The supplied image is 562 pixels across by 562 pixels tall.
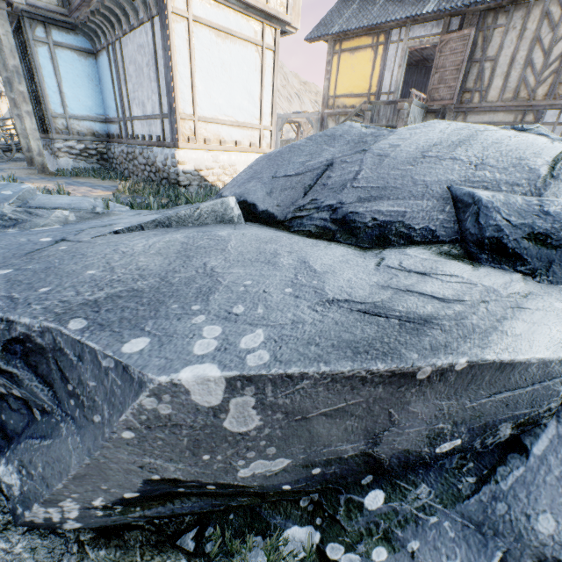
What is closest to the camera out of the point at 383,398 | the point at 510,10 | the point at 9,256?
the point at 383,398

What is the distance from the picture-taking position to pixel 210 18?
5.98 m

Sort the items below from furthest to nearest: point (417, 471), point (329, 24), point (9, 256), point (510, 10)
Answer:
1. point (329, 24)
2. point (510, 10)
3. point (417, 471)
4. point (9, 256)

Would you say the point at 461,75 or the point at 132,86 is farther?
the point at 461,75

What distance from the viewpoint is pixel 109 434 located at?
1.60 metres

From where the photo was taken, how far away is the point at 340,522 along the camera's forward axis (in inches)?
93.8

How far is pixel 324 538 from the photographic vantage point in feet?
8.05

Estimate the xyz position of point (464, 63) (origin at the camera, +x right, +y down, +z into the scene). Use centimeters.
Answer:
(648, -765, 989)

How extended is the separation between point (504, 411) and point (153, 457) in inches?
97.6

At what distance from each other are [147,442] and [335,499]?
172 centimetres

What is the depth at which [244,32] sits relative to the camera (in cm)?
657

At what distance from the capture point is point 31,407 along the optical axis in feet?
6.06

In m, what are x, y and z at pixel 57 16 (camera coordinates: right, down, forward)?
(-5.92, -7.01, 7.44)

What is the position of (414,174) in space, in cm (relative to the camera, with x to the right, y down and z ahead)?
(164, -130, 343)

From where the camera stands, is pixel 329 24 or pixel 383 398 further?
pixel 329 24

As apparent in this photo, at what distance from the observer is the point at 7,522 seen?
2.05 metres

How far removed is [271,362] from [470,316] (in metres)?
1.50

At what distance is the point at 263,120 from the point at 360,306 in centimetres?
737

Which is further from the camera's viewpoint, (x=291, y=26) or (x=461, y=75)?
(x=461, y=75)

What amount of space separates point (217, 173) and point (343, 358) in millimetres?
6509

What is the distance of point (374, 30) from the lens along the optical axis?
1158cm

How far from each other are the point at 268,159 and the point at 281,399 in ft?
12.5

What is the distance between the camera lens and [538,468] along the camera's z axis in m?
2.12
